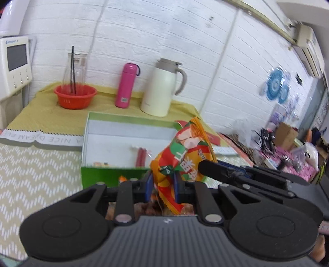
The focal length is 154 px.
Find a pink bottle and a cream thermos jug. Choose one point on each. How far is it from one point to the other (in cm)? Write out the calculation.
Pink bottle: at (126, 85), depth ~ 60.6 cm
Cream thermos jug: at (162, 90), depth ~ 63.8 cm
Gap in the image plane ~ 15.6 cm
Depth gap = 63.8 - 60.6 = 3.2 cm
Straight-line distance = sqrt(gap in the image plane**2 + depth gap**2) = sqrt(15.6**2 + 3.2**2) = 15.9 cm
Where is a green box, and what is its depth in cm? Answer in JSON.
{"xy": [96, 176], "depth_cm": 22.9}
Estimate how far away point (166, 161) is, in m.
0.16
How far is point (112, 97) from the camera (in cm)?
66.9
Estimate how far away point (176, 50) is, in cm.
66.8
